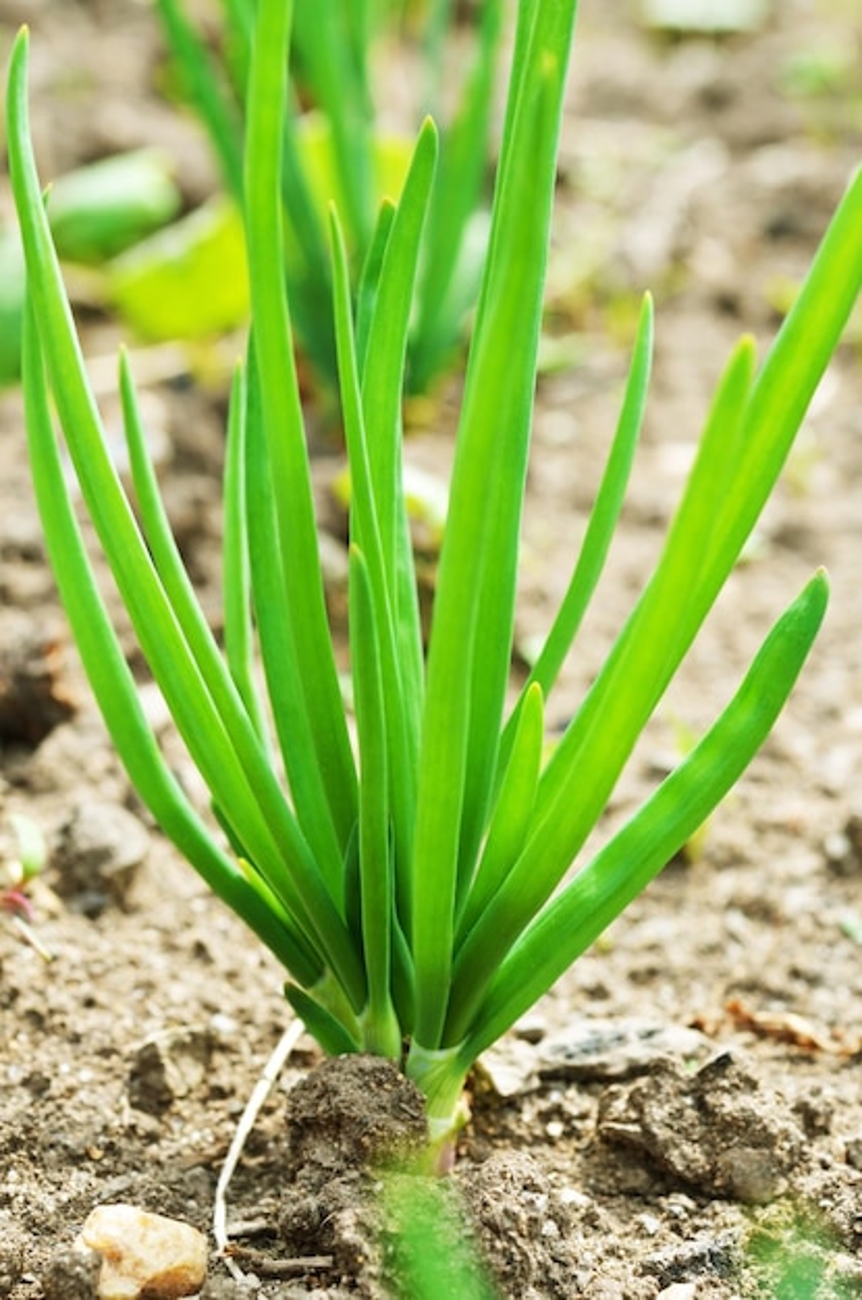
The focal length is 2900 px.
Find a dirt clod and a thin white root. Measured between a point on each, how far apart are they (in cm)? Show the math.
Dirt clod: pixel (707, 1128), depth ≈ 60.6 cm
Thin white root: pixel (244, 1136), depth ≈ 61.5 cm
Gap in the image plane ≈ 9.7 cm
Depth gap = 61.5 - 60.6 = 0.9 cm
Total distance = sqrt(gap in the image plane^2 + depth gap^2) = sqrt(9.7^2 + 0.9^2) = 9.7 cm
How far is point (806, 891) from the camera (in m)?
0.74
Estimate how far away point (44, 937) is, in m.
0.68
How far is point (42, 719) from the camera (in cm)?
77.4
